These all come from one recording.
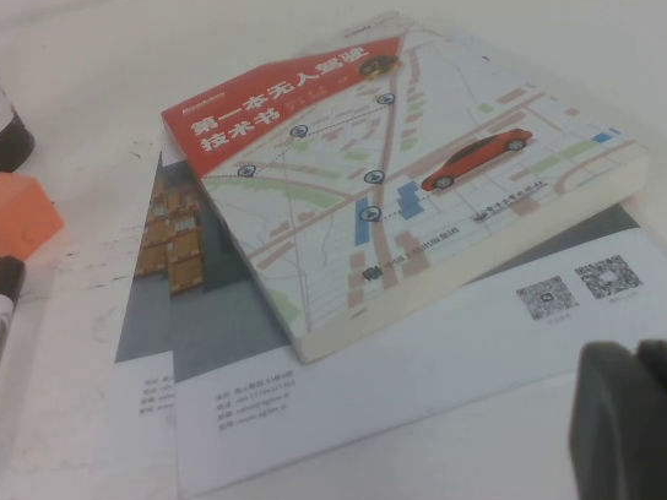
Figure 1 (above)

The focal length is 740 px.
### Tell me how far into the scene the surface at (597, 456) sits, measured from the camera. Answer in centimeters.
10.3 centimeters

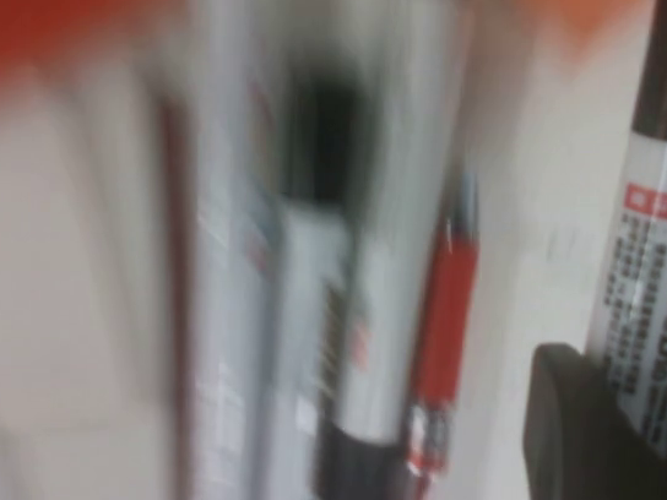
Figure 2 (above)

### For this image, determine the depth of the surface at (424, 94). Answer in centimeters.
18.8 centimeters

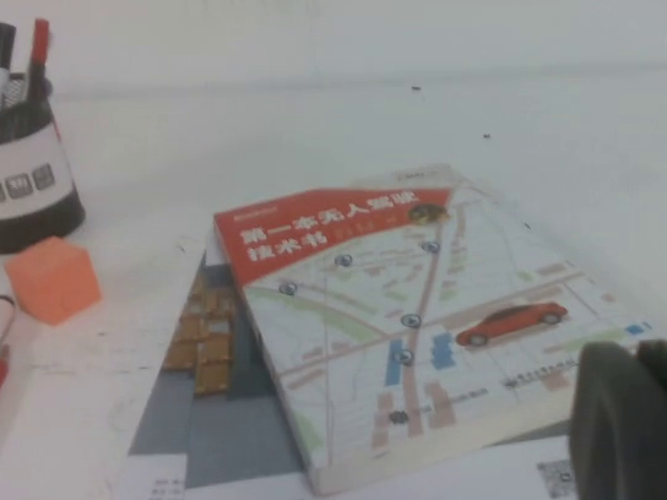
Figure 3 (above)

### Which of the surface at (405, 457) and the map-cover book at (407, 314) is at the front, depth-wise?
the surface at (405, 457)

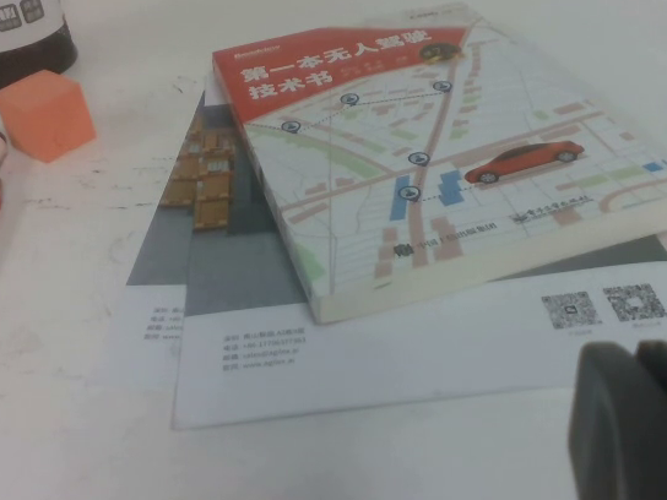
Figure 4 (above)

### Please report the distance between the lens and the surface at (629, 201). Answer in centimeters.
34.2 centimeters

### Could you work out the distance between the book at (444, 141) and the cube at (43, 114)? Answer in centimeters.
22.3 centimeters

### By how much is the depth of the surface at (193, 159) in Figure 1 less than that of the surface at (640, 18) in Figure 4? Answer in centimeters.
13.2 centimeters

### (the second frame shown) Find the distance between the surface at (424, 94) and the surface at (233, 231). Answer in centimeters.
6.2 centimeters

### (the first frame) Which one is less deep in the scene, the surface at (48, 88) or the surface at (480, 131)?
the surface at (480, 131)

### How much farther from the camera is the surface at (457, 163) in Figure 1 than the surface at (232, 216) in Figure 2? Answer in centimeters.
17.9 centimeters

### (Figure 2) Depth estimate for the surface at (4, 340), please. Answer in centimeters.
22.3 centimeters

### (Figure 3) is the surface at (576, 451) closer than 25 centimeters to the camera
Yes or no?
yes

